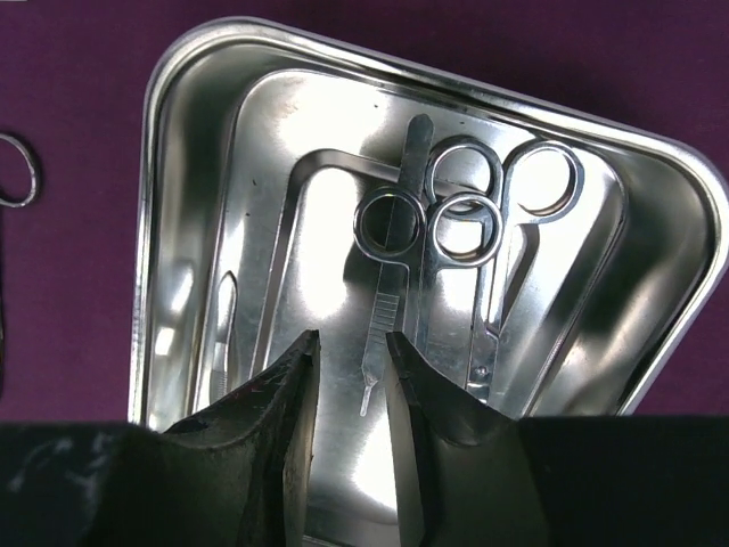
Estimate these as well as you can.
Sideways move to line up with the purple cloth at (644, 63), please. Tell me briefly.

Probably 0.091 m right.

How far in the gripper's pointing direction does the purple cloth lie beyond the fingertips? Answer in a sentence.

It's 0.059 m.

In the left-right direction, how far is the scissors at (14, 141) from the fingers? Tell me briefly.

For the scissors at (14, 141): 0.130 m left.

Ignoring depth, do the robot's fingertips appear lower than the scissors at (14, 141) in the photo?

Yes.

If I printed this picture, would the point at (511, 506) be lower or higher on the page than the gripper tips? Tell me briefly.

The point at (511, 506) is lower in the picture.

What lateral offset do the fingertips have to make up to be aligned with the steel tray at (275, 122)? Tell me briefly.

0.027 m left, roughly.

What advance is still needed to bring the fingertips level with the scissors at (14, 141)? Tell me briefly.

Still 0.069 m.

